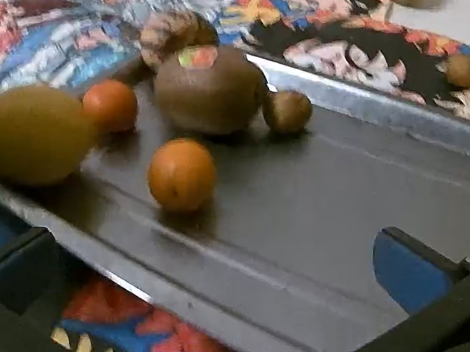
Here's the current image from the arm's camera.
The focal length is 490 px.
foreground pick, the small brown fruit at 287,109 vs the tray	The tray
3D dist the small brown fruit at 287,109 to the tray at 269,269	10.3 centimeters
the small brown fruit at 287,109 breadth	2.9 centimeters
